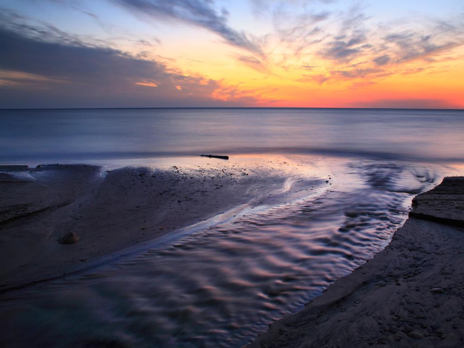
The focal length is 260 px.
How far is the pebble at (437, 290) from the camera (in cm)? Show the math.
Endpoints: (430, 290), (443, 290)
Actual span ≈ 17.7 cm
Apparent span = 443 - 430 = 13 px
Distance from the camera = focal length * actual span / apparent span = 260 * 17.7 / 13 = 354.0 cm
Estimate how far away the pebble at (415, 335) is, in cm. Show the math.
Endpoints: (408, 333), (423, 337)
Actual span ≈ 15.6 cm
Apparent span = sqrt((423 - 408)^2 + (337 - 333)^2) = 16 px
Distance from the camera = focal length * actual span / apparent span = 260 * 15.6 / 16 = 253.5 cm
